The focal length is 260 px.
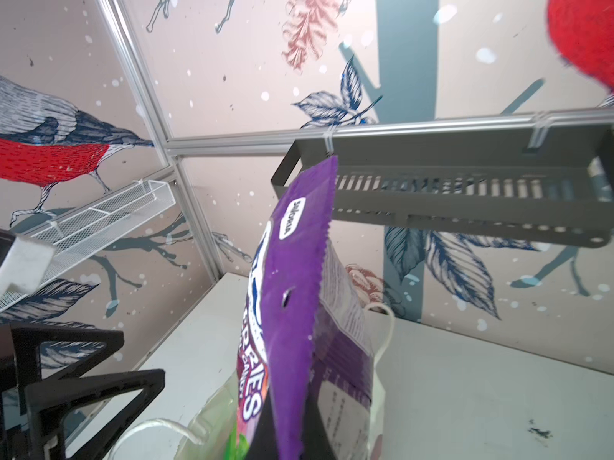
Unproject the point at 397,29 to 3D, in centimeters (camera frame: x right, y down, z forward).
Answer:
(13.2, -27.8, 38.7)

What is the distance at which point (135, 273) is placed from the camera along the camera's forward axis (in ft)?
2.14

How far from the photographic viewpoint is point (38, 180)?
1.509 feet

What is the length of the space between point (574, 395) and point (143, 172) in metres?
0.97

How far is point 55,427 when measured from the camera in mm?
128

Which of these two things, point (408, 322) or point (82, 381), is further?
point (408, 322)

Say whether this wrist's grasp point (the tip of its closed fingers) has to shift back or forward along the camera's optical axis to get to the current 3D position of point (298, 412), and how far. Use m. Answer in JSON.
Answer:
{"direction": "back", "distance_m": 0.028}

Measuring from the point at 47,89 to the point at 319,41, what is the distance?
0.52 meters

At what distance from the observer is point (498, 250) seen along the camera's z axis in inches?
19.26

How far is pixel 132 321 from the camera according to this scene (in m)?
0.66

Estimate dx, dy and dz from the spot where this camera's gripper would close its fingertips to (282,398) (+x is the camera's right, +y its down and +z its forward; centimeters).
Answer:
(0.1, -0.7, -2.6)

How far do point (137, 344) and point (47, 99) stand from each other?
22.45 inches

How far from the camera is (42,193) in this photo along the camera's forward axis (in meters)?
0.47

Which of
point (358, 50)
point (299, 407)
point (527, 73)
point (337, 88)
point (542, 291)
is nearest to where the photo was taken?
point (299, 407)

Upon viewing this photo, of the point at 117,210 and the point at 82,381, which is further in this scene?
the point at 117,210

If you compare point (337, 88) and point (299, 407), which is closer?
point (299, 407)

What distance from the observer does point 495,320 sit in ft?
1.82

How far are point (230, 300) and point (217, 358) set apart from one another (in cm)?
17.4

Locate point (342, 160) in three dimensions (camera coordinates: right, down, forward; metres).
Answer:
(0.063, -0.117, 0.468)

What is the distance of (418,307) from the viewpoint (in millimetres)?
622

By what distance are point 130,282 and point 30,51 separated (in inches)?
18.98

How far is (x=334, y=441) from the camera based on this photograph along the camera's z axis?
81 mm

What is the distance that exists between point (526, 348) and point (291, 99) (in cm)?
65.7

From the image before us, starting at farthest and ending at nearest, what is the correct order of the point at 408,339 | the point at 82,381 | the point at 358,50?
the point at 408,339, the point at 358,50, the point at 82,381

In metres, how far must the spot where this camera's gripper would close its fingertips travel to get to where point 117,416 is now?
0.15

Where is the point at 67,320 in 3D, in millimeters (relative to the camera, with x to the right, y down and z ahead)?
(-522, 184, 529)

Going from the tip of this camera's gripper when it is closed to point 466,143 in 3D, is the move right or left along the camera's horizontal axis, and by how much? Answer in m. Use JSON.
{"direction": "right", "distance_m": 0.229}
